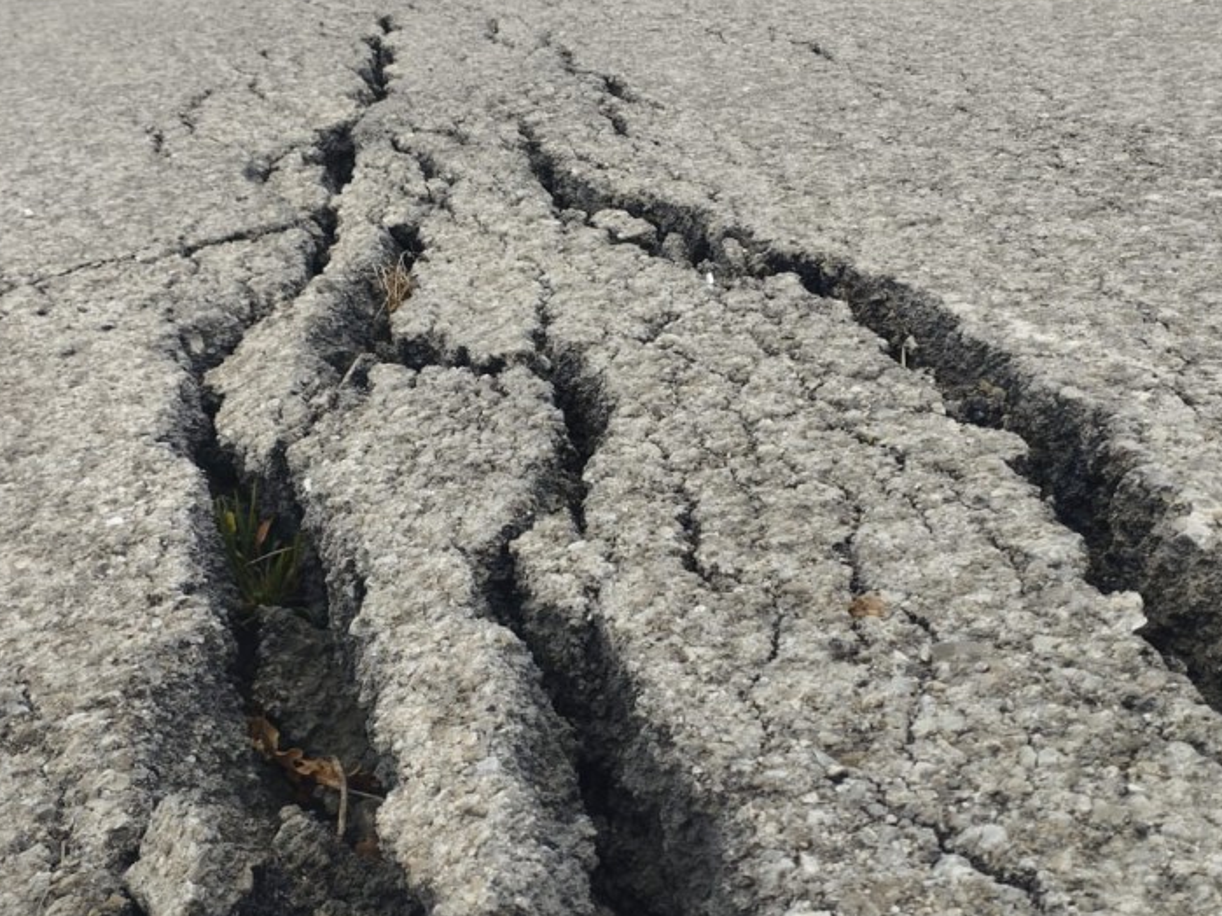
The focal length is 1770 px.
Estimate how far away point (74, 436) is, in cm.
87.2
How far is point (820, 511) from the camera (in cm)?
76.4
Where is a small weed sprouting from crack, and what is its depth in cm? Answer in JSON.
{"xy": [259, 555], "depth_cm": 82.1}
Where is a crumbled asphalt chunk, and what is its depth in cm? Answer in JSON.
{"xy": [455, 654], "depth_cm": 69.9}
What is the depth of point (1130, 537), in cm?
73.3
